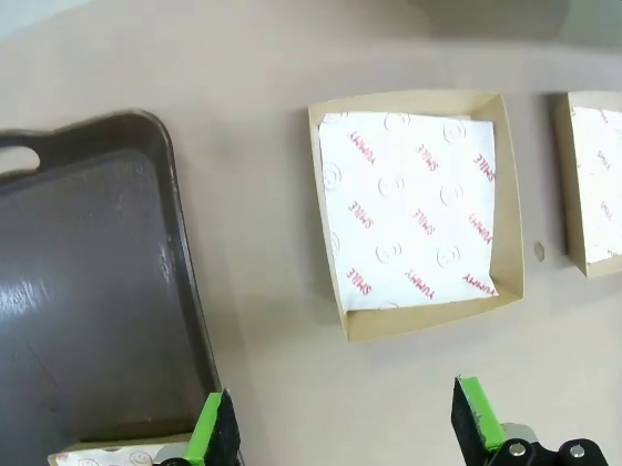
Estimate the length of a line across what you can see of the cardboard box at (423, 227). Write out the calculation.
Physical size ≈ 15.4 cm
Opposite edges: (403, 91), (438, 324)
Size in the image = √((438 − 403)² + (324 − 91)²) = 236 px
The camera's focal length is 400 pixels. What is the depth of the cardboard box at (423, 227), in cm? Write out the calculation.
Distance = focal length × physical size / size in the image = 400 × 15.4 / 236 = 26.1 cm
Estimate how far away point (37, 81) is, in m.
0.207
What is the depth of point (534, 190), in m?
0.283
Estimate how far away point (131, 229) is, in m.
0.236
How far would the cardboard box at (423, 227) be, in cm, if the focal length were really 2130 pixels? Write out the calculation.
Distance = focal length × physical size / size in the image = 2130 × 15.4 / 236 = 139.0 cm
